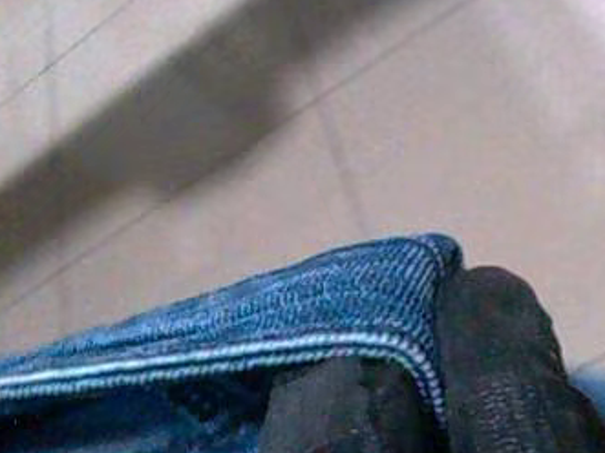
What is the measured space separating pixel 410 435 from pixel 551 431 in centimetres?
1.3

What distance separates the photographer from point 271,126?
1.123m

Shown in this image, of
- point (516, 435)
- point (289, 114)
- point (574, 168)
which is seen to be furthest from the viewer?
point (289, 114)

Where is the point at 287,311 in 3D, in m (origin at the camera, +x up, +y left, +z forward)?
(-0.010, 0.002, 0.086)

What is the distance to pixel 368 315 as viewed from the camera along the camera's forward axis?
79 mm

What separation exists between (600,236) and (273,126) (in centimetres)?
53.0

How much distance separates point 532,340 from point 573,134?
2.729 feet

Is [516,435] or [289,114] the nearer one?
[516,435]

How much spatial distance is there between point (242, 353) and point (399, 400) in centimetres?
2.2

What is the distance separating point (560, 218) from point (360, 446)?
0.801 metres

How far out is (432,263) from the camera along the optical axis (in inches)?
3.53

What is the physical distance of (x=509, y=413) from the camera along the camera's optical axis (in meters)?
0.061

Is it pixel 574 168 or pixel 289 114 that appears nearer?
pixel 574 168

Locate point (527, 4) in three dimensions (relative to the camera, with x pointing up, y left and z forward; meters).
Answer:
(0.288, -0.293, 0.943)

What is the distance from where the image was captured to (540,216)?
2.700 feet

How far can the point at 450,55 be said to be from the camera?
0.981 meters

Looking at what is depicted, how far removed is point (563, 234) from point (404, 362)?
780 mm

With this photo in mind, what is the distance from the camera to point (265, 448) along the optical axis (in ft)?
0.228

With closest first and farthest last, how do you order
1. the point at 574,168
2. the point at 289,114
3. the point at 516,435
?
the point at 516,435 → the point at 574,168 → the point at 289,114

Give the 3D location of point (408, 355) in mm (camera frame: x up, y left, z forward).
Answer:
(-13, -11, 73)

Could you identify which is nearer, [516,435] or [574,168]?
[516,435]

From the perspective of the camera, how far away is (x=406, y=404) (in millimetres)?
68

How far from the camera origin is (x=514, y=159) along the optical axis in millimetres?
869
